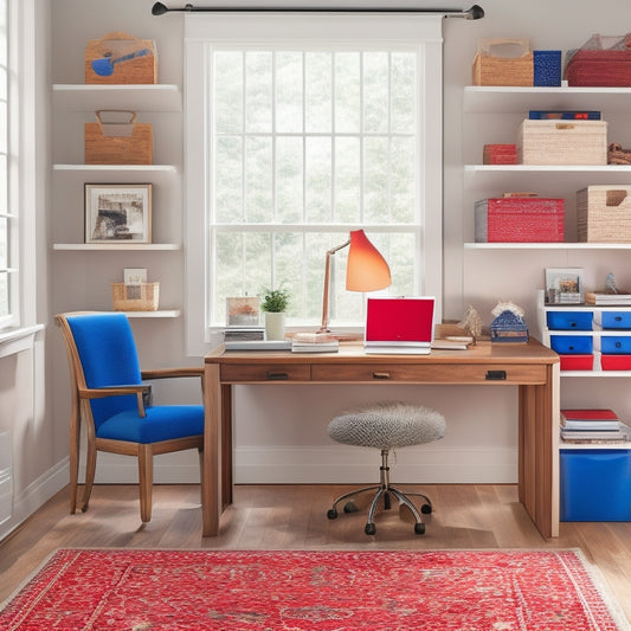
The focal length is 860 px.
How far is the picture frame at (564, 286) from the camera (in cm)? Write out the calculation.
Endpoints: (544, 286), (582, 286)
Physical size: about 20.6 cm
Size in pixels = 582 - 544 = 38 px
Depth = focal length * physical size / size in pixels = 860 * 20.6 / 38 = 466.2 cm
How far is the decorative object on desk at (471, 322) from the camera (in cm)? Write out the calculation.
Endpoints: (471, 305), (474, 344)
Physical size: about 20.0 cm
Size in pixels = sqrt((474 - 471)^2 + (344 - 305)^2) = 39 px
Depth = focal length * physical size / size in pixels = 860 * 20.0 / 39 = 441.0 cm
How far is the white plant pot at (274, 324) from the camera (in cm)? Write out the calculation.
Endpoints: (274, 312), (274, 340)
Physical size: about 14.4 cm
Size in pixels = 340 - 312 = 28 px
Depth = focal length * physical size / size in pixels = 860 * 14.4 / 28 = 442.3 cm
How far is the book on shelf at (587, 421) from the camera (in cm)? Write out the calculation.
Endpoints: (560, 422), (621, 422)
Physical size: about 29.0 cm
Size in pixels = 621 - 560 = 61 px
Depth = focal length * physical size / size in pixels = 860 * 29.0 / 61 = 408.9 cm
